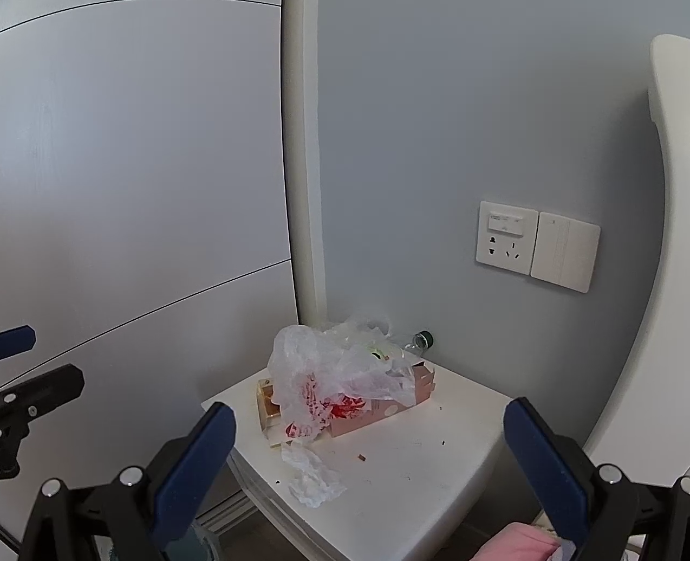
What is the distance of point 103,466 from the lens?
446mm

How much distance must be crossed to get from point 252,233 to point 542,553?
689 millimetres

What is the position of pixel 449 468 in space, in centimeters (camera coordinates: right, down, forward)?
(12.5, 22.8, 34.7)

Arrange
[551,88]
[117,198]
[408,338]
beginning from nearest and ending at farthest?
[551,88]
[117,198]
[408,338]

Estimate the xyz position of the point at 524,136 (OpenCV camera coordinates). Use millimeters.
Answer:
(214, -185, 341)

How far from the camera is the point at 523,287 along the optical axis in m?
0.40

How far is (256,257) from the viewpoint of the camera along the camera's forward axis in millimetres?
626

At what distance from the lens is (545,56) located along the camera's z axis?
11.12 inches

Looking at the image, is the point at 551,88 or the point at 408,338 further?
the point at 408,338

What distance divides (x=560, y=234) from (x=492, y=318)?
0.532 feet

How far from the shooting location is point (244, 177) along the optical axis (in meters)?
0.57

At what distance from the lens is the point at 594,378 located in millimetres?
345

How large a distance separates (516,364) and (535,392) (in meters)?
0.06

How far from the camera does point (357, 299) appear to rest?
638mm

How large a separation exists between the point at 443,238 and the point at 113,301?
52.8 cm

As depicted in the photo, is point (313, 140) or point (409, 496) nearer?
point (409, 496)

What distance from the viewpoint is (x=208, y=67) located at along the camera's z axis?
1.503 feet

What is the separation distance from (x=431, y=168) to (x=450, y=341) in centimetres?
27.1

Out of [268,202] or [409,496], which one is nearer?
[409,496]

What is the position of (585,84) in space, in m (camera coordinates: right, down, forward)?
(0.267, -0.241, 0.262)

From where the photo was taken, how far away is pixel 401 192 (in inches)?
19.67

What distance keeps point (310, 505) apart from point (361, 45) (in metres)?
0.66

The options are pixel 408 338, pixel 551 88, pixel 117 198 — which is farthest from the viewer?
pixel 408 338
